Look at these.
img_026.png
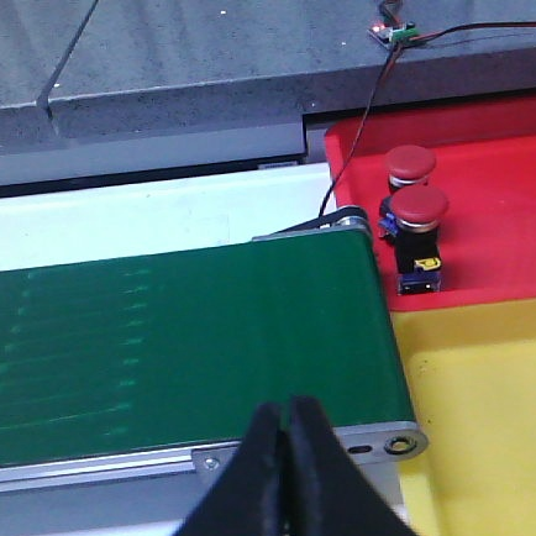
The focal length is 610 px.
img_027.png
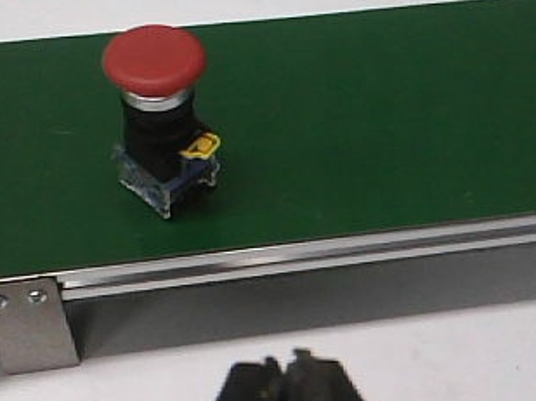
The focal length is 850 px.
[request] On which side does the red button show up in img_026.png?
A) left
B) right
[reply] B
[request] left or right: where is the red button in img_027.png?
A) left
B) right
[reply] A
